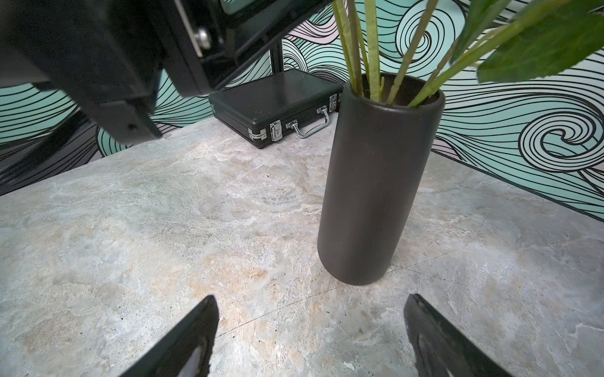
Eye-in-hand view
- tool tip to the black cylinder vase at (376, 183) along axis: 0.091 m
- the black cylinder vase at (376, 183) vertical displacement from TCP boresight, wrist camera: up by 0.015 m
- lateral correction for the black cylinder vase at (376, 183): right
